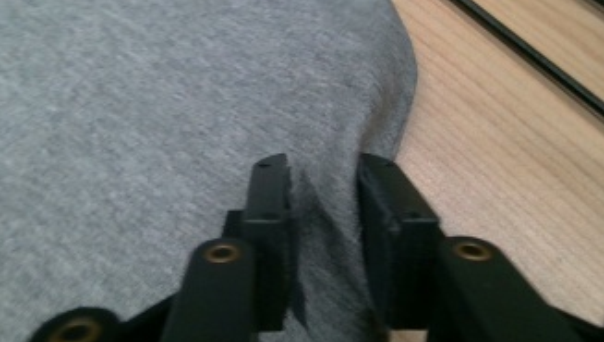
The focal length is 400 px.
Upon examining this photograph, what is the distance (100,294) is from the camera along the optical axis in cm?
9.0

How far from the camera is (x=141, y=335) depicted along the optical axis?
6.1 cm

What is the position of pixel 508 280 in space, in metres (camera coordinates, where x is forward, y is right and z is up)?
(0.062, 0.031, -0.017)

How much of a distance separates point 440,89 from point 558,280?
61 mm

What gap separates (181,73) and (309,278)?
67mm

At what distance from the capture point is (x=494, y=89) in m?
0.124

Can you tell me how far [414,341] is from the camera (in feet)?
0.285

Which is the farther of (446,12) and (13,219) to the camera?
(446,12)

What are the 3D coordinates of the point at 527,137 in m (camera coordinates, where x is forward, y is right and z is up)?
(0.119, 0.066, 0.010)

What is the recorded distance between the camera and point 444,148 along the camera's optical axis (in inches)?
4.66

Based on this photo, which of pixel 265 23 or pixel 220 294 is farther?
pixel 265 23

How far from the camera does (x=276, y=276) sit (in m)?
0.074

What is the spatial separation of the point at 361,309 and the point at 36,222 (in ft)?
0.262

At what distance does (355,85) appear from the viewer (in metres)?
0.101

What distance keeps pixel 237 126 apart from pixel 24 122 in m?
0.059

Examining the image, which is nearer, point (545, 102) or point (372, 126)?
point (372, 126)

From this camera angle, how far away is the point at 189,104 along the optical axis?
4.23 inches

